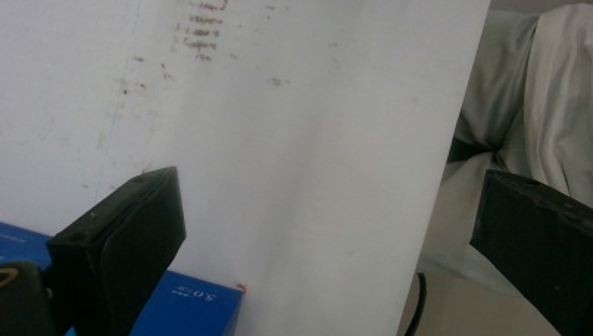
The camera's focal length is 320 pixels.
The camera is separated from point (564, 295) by 66 mm.
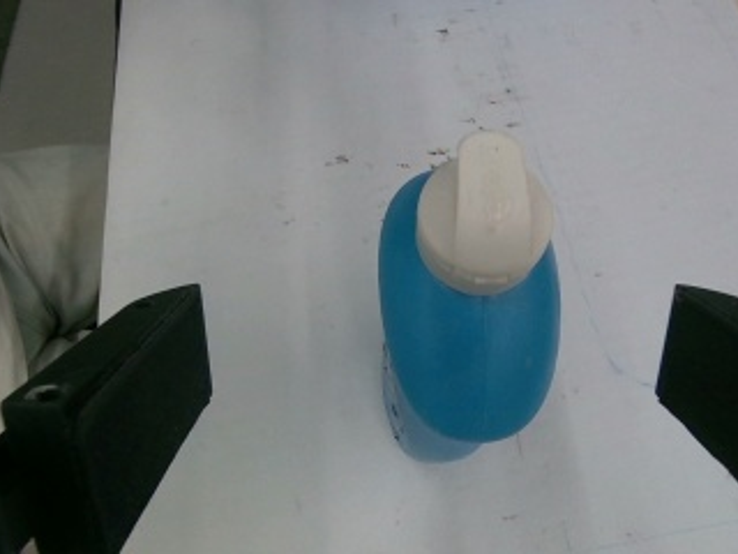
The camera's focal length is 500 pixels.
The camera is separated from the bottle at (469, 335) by 128 mm.
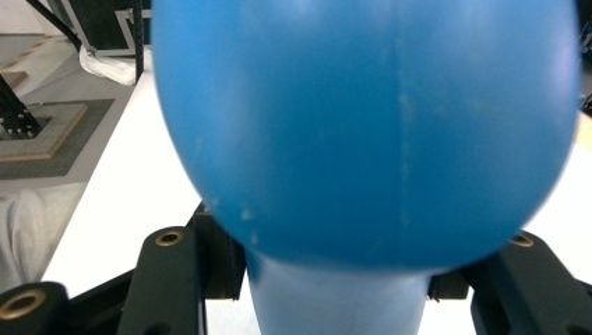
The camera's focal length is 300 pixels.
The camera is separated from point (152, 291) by 56 mm.
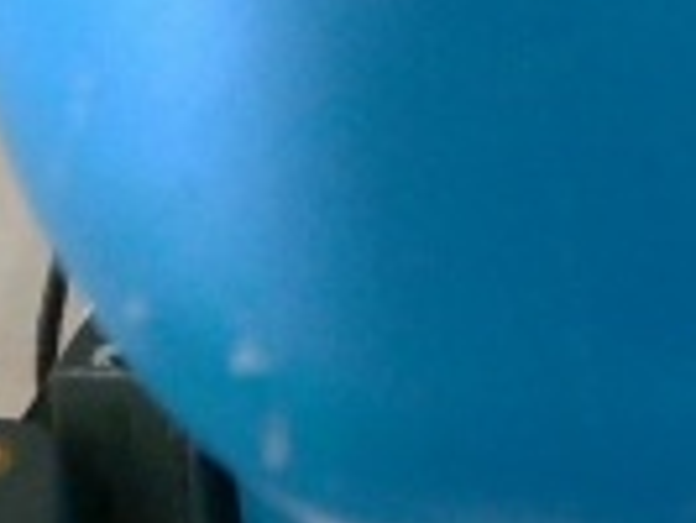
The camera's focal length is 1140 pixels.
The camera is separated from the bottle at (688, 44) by 38 mm.
